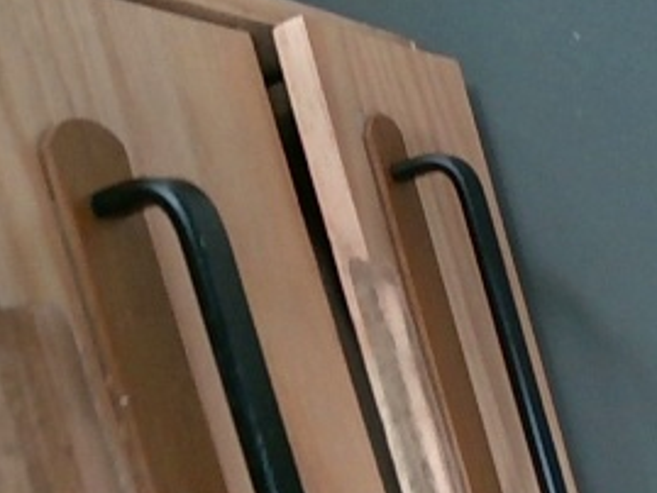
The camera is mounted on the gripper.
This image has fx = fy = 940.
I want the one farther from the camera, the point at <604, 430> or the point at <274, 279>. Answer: My answer is the point at <604, 430>.
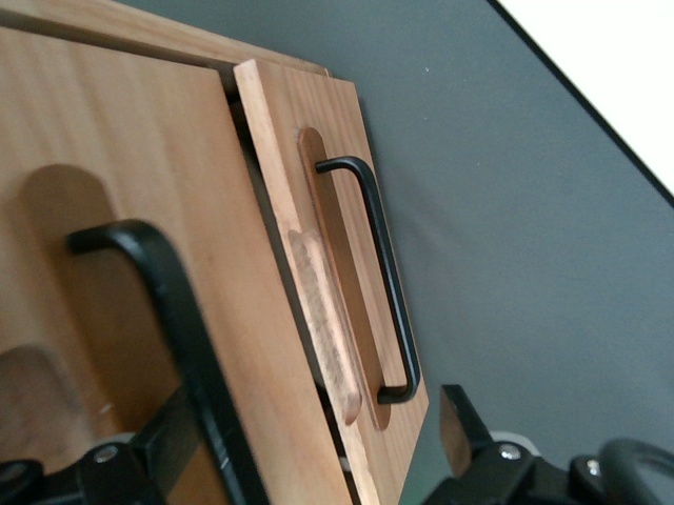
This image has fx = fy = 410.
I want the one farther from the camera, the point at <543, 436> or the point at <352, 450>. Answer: My answer is the point at <543, 436>.
